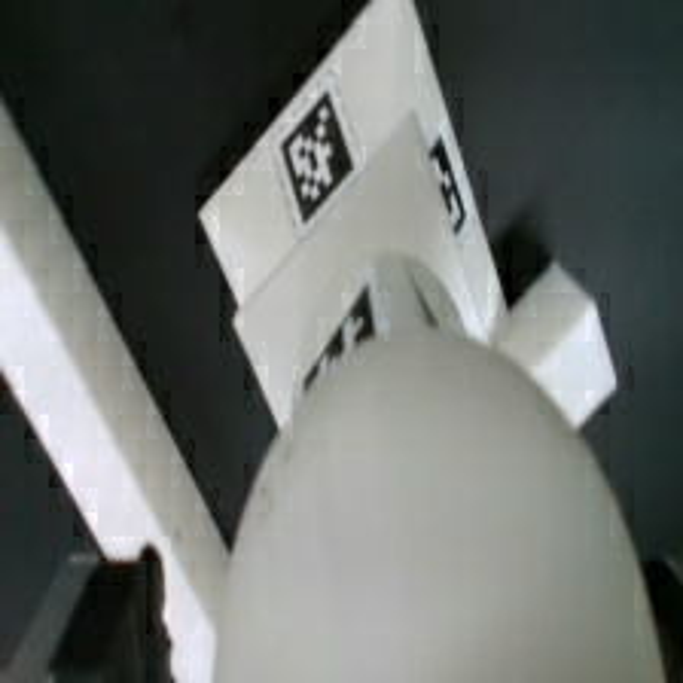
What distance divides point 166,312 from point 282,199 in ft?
0.189

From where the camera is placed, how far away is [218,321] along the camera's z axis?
0.191 m

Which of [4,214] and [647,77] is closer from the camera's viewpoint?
[4,214]

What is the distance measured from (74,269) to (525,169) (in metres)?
0.170

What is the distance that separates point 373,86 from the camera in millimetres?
163

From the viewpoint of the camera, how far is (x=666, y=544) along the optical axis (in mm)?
224

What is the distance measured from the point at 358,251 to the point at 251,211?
59mm

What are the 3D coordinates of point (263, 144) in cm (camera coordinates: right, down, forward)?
(-2.9, -3.8, 16.9)

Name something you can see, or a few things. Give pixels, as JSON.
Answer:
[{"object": "tagged base block", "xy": [343, 190]}, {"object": "bulb", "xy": [428, 504]}]

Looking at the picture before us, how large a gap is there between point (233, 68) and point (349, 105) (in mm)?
44

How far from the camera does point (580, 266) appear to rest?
0.195 m

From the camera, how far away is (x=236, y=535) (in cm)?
20.9

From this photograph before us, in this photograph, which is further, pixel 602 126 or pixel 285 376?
pixel 602 126

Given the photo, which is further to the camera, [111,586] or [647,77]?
[647,77]

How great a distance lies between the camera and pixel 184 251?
18.4cm

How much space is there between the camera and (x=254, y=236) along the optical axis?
17.0cm

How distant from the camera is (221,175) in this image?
0.180 m

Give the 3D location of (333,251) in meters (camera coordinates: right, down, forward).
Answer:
(-0.003, -0.012, 0.123)
